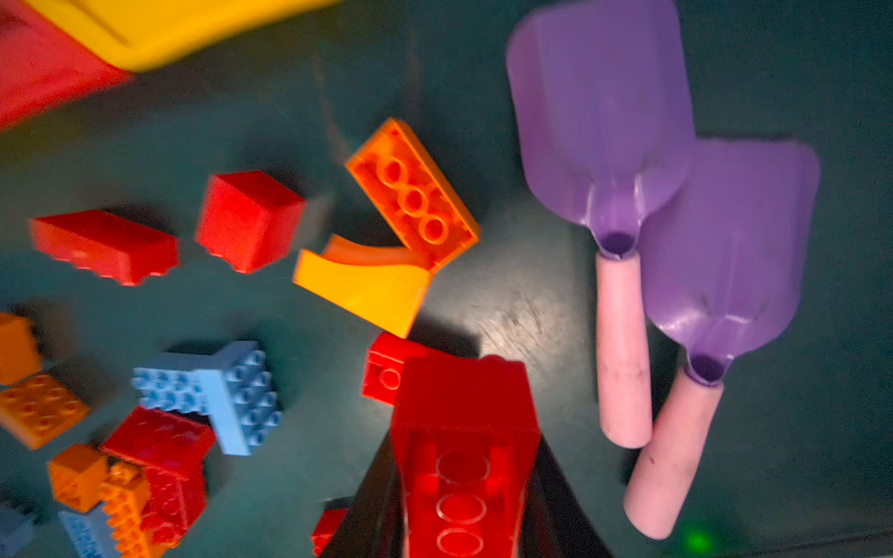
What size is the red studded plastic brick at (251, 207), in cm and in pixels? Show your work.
Real size ≈ 5.1 cm
Edges: (231, 265), (264, 173)
Apparent size = sqrt((264 - 231)^2 + (265 - 173)^2) = 98 px
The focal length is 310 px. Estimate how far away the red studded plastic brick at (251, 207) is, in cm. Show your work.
Distance from the camera = focal length * real size / apparent size = 310 * 5.1 / 98 = 16.1 cm
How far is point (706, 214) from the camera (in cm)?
13.1
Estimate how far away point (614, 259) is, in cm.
13.4
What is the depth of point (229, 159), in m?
0.185
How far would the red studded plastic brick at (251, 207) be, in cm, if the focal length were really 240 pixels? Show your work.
Distance from the camera = focal length * real size / apparent size = 240 * 5.1 / 98 = 12.5 cm
